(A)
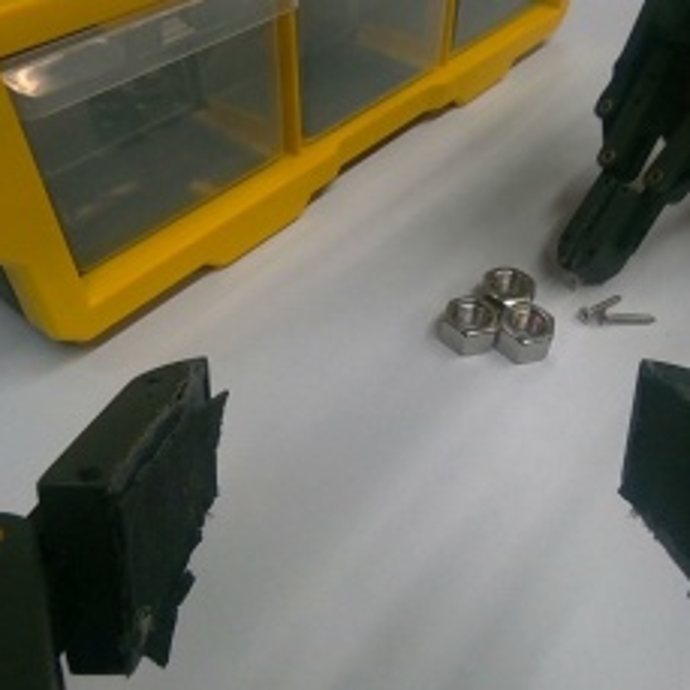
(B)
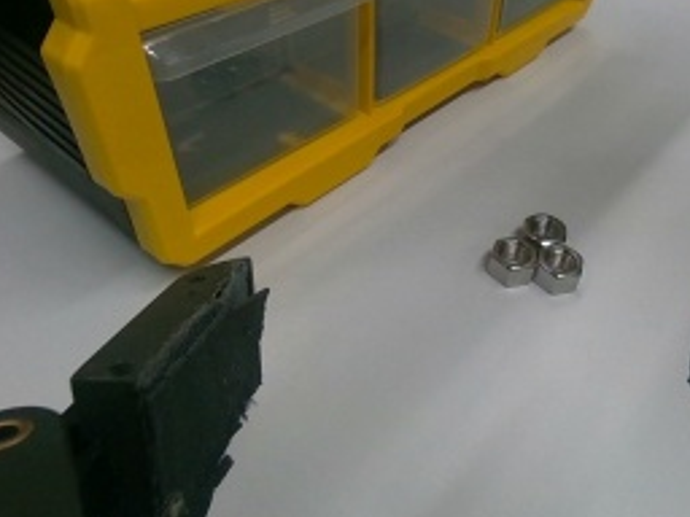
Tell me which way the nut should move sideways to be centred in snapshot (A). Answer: Left
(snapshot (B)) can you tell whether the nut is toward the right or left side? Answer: Right
